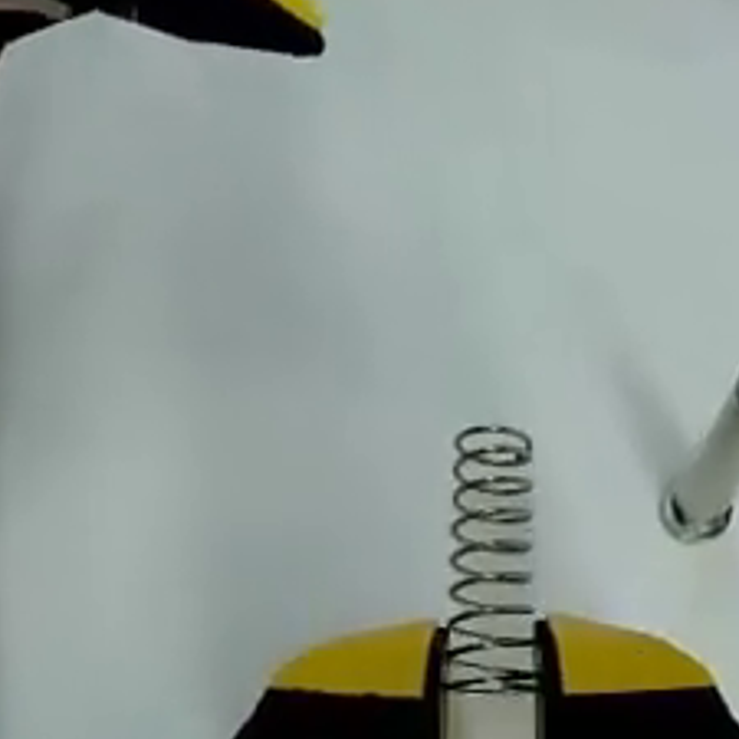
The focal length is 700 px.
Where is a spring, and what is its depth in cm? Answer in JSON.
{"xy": [487, 514], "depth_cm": 15.5}
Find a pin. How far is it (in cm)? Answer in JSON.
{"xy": [737, 445], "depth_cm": 11.5}
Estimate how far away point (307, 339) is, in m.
0.188
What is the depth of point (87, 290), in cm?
20.5
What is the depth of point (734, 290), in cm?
19.1
